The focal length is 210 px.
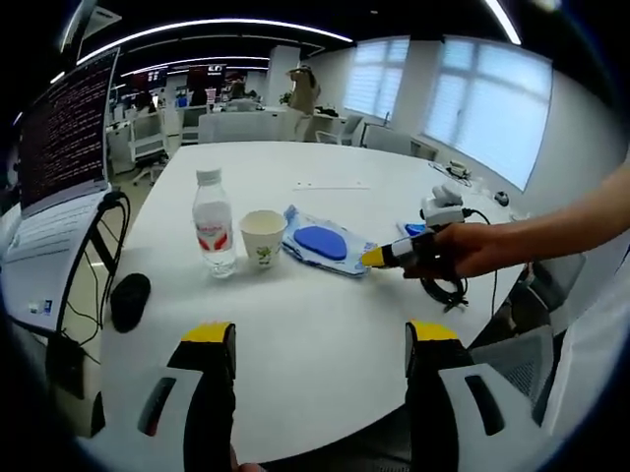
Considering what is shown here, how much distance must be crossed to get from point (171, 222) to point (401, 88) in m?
3.62

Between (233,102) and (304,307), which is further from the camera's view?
(233,102)

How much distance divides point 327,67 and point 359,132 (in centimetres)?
298.6

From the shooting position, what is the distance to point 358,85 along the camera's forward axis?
11.217ft

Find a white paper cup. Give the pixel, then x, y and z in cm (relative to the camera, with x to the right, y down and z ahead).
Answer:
[263, 238], at (-8.2, 0.5, 28.8)

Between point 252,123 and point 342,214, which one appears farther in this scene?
point 252,123

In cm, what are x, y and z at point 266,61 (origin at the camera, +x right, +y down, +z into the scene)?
(-157.9, -500.9, 429.4)

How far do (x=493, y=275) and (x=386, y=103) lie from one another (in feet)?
11.68

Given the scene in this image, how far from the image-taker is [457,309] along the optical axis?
327 millimetres

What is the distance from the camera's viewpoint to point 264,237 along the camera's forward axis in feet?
0.94

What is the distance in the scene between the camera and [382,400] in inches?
7.50

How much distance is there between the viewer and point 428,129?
2.41 m

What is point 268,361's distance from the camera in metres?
0.22

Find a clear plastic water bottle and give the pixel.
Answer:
[214,223]

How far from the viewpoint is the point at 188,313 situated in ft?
0.78

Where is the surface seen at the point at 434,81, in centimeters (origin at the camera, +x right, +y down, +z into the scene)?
(162.7, -220.5, 203.3)

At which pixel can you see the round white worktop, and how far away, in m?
(315, 315), 0.286 m

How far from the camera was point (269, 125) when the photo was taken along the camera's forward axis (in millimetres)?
1069

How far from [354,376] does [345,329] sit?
0.07 meters

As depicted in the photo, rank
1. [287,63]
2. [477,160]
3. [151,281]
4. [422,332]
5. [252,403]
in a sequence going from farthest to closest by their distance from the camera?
[287,63] → [477,160] → [151,281] → [252,403] → [422,332]
